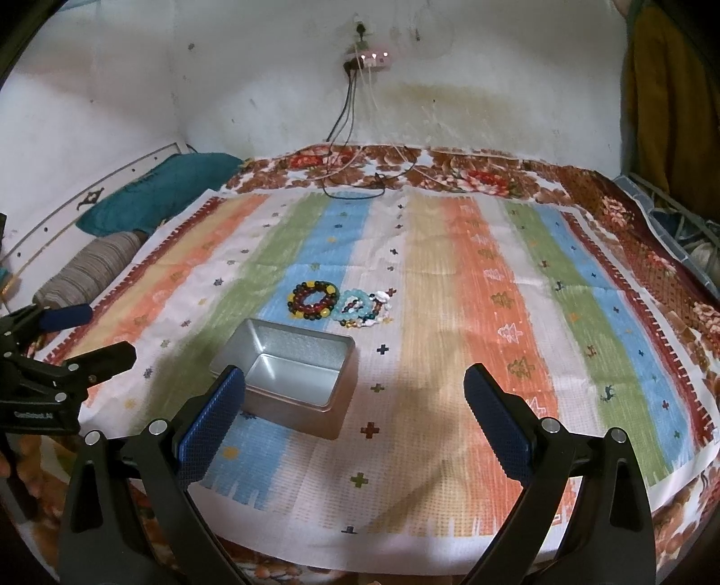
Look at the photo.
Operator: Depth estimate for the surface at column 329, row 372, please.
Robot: About 32.8 centimeters
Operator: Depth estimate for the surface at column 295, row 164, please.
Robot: About 99.7 centimeters
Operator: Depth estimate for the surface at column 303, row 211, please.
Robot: About 71.3 centimeters
